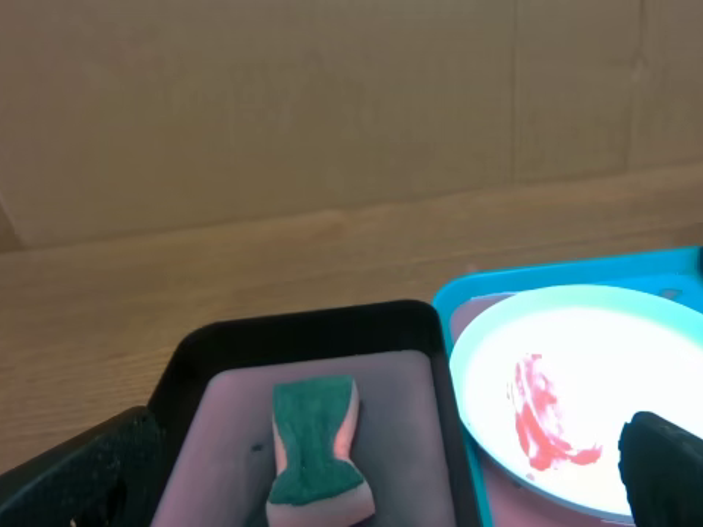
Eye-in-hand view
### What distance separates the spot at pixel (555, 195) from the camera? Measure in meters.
0.562 meters

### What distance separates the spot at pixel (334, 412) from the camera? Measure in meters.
0.290 meters

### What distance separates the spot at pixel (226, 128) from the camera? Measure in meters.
0.584 meters

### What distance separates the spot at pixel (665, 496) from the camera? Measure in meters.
0.077 meters

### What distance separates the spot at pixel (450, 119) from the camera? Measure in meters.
0.566 meters

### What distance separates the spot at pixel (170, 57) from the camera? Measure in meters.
0.548 meters

